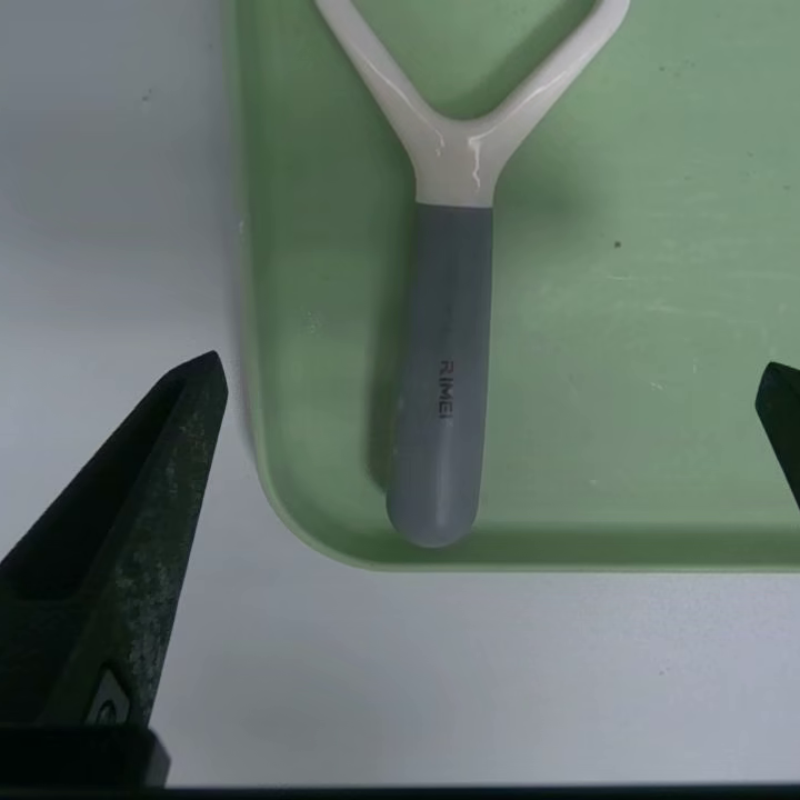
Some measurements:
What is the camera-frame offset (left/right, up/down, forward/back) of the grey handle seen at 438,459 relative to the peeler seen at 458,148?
left 0.2 inches; down 2.7 inches; forward 0.7 inches

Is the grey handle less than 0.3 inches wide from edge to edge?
no

